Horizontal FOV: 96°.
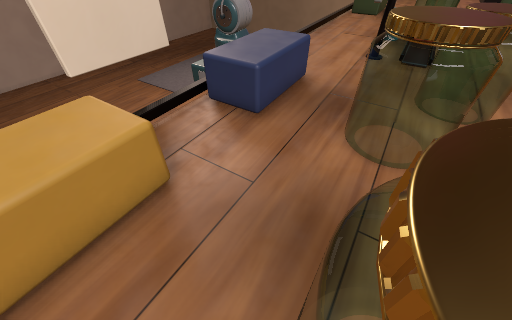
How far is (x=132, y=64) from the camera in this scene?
3.27 m

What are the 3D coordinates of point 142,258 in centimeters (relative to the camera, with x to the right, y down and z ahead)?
(-10.9, 9.5, 22.1)

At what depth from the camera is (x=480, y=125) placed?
2.69 inches

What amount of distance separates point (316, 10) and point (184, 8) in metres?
2.34

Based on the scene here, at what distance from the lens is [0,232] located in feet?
0.54

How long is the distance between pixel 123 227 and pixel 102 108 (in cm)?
13.3

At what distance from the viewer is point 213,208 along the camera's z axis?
0.869 ft

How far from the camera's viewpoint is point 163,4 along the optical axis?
3.82m

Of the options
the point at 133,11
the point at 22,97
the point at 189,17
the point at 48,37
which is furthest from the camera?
the point at 189,17

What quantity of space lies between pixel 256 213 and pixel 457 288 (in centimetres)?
23.0

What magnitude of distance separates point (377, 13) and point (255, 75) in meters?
1.06

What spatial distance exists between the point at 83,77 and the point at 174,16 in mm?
2012

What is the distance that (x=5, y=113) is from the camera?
2271mm

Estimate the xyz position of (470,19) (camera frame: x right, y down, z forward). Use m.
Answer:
(0.208, -0.136, 0.224)

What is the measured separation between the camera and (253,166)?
0.32 metres

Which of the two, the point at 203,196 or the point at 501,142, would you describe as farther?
the point at 203,196

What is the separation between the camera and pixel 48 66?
2.86m

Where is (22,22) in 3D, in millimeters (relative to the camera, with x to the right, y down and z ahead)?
(-2577, -1517, 2542)

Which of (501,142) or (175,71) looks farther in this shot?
(175,71)

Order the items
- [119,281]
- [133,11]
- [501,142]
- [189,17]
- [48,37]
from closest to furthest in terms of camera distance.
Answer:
[501,142] → [119,281] → [48,37] → [133,11] → [189,17]

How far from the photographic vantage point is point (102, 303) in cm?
19.3

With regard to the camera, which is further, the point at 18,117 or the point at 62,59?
the point at 18,117

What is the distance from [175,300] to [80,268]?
0.10m
